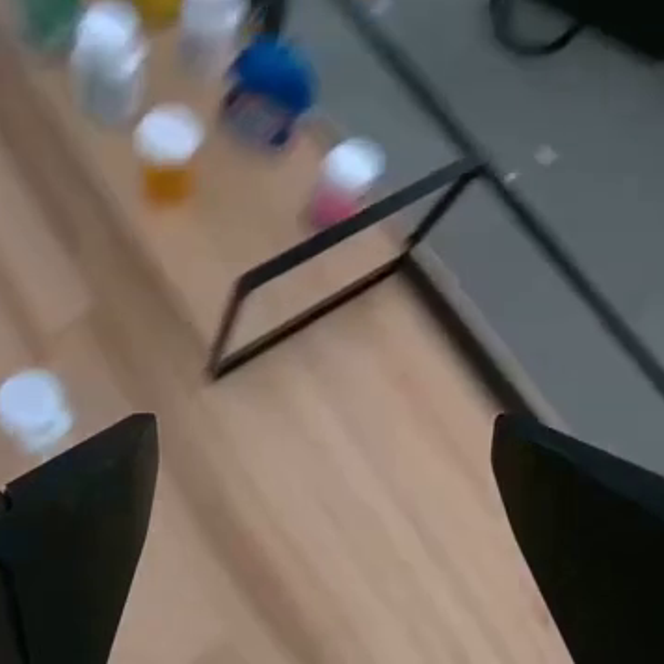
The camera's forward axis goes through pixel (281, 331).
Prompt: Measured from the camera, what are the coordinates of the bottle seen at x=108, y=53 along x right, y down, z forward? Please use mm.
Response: (-124, -208, 451)

